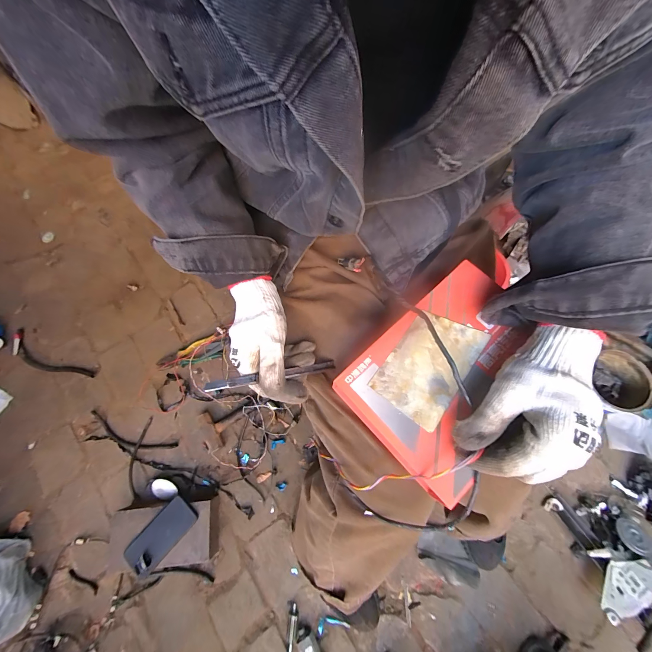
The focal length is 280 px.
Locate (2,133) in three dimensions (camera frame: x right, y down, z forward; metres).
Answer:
(-1.407, -0.837, 1.237)

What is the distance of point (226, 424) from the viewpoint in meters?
0.745

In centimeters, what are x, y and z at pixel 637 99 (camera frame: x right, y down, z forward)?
(23.0, -16.8, 21.1)

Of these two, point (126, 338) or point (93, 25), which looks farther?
point (126, 338)

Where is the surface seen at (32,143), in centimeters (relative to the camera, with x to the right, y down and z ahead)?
(-121.8, -75.7, 118.0)

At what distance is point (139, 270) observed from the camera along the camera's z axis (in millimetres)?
949

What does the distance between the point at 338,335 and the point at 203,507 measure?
56.8cm

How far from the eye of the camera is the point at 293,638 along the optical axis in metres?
0.592

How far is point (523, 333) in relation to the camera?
29.5cm

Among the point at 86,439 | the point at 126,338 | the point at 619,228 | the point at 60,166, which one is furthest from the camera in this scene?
the point at 60,166

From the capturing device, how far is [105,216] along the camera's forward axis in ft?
3.377

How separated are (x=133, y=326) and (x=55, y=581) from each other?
613 mm

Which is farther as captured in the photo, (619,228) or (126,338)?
(126,338)

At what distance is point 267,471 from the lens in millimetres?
720

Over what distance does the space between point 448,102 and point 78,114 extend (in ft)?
0.857

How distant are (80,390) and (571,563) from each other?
129.7 cm

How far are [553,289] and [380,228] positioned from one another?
7.43 inches

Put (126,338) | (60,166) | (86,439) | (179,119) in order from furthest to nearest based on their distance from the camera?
1. (60,166)
2. (126,338)
3. (86,439)
4. (179,119)

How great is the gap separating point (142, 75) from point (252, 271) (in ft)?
0.546

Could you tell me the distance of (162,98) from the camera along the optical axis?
21.1cm

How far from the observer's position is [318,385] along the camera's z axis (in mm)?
344

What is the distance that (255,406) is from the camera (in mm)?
749

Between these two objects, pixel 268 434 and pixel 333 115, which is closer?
pixel 333 115
